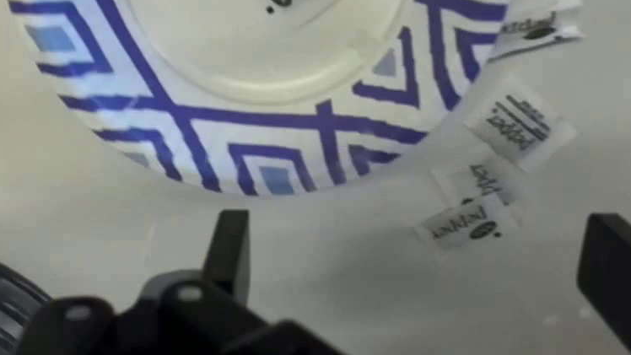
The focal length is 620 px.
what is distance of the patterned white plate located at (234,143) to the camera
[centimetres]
Close to 22.0 centimetres.

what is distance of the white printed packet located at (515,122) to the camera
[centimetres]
Close to 24.2 centimetres.

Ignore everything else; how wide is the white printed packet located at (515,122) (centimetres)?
Around 2.7 centimetres, I'd say.

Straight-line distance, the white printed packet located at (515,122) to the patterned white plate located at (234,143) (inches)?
Somewhere around 4.3 inches.

